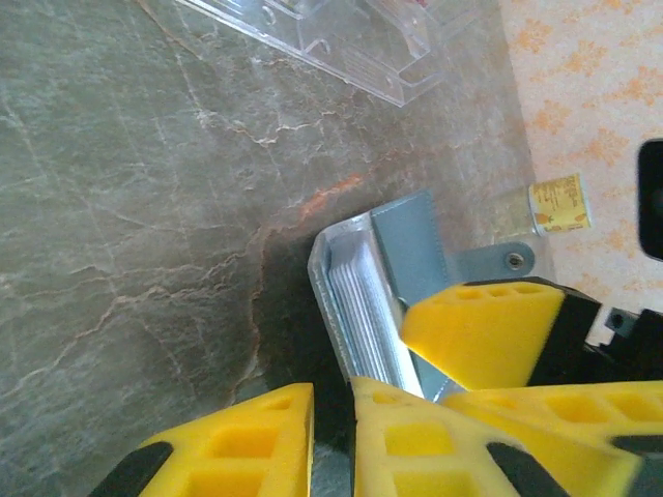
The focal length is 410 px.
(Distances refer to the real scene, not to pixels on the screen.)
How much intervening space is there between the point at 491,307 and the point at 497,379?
31mm

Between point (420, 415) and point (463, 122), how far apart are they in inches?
13.11

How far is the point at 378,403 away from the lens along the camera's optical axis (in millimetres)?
78

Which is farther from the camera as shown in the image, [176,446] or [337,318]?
[337,318]

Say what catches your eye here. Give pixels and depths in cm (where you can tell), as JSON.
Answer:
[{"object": "clear plastic tray", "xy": [341, 47]}, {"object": "small yellow-labelled spool", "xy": [559, 203], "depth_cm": 52.0}]

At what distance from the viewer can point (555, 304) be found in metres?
0.15

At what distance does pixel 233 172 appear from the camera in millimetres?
132

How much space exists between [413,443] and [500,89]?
0.55 m

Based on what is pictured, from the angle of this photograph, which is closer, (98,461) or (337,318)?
(98,461)

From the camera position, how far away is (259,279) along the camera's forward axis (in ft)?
0.43

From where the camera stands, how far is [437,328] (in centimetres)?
16.0

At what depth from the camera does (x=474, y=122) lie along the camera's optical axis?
389 mm

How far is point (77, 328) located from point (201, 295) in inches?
1.29

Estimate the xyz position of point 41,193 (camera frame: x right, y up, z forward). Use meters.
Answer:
(-0.061, 0.012, 0.087)

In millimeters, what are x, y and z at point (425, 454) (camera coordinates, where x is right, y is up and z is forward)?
(18, -37, 72)

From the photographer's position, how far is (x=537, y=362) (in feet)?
0.53

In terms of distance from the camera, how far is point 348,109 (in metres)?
0.20

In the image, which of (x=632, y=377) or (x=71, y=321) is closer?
(x=71, y=321)
